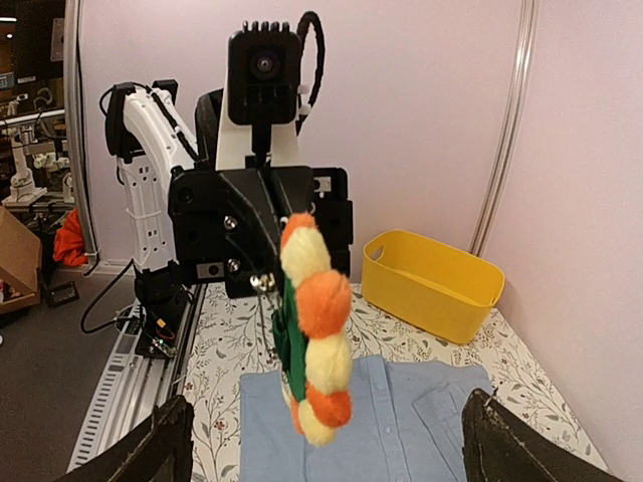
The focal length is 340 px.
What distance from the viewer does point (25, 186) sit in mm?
980

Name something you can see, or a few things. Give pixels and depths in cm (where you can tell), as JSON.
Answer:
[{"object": "brooch", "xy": [316, 331], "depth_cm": 7.6}, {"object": "yellow basin", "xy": [432, 281]}]

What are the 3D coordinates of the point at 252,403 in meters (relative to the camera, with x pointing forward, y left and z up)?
(0.488, 0.110, -0.256)

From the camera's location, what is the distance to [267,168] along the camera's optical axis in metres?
0.171

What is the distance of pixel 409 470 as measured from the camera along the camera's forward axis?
40.1 centimetres

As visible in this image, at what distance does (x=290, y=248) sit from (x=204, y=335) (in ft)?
1.963

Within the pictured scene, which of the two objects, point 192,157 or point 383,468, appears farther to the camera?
point 383,468

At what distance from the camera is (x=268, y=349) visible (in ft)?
1.974

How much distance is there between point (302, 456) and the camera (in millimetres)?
415

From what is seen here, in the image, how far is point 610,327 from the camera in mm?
450

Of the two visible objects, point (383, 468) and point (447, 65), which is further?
point (447, 65)

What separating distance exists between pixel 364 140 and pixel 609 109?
526 mm

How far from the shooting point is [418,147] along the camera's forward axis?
76.0 centimetres

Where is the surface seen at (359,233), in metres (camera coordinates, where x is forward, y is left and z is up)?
(0.847, -0.089, 0.015)

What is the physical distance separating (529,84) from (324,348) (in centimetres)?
86.8

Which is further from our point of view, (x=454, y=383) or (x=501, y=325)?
(x=501, y=325)

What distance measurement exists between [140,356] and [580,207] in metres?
0.879

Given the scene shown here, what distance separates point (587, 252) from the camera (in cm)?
52.4
